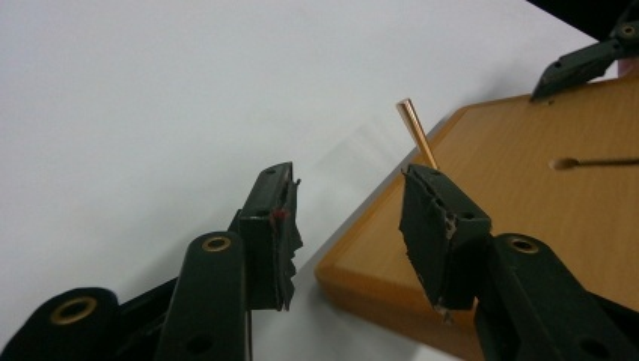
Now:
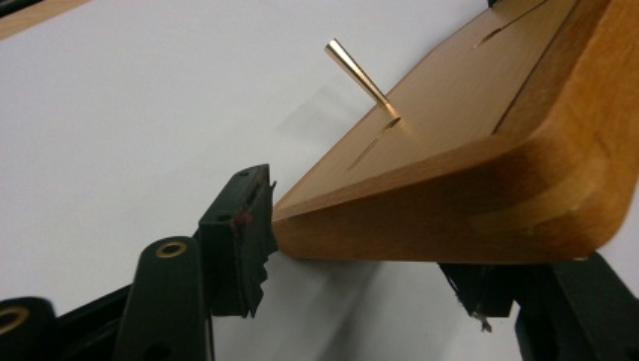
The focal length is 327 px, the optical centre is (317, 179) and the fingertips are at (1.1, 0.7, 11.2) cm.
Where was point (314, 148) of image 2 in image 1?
[350, 189]
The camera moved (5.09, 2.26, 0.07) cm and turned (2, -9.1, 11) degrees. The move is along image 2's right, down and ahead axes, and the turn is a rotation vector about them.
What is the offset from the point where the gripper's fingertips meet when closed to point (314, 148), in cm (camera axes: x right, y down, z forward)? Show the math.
Match in image 1: (350, 189)
Lens distortion: small
Corrected for the turn = (350, 189) rotated by (-2, 9.1, -11) degrees = (406, 189)
Parallax in x = 406 - 314 = 92 px
Pixels from centre = 406 - 317 = 89 px
Depth = (focal length * move right - pixels from centre * move ahead) / parallax = (327 * 5.09 - 89 * 0.07) / 92 = (1664.43 - 6.23) / 92 = 1658.2 / 92 = 18.0 cm
Right of the camera = (x - centre x) * depth / focal length = (314 - 317) * 18.0 / 327 = -0.2 cm
Down from the camera = (y - centre y) * depth / focal length = (148 - 179) * 18.0 / 327 = -1.7 cm
Offset = (right, down, depth) - fingertips = (-0.2, -1.7, 18.0) - (1.1, 0.7, 11.2) = (-1.3, -2.4, 6.8) cm
If I closed now, would that point be between the fingertips? no
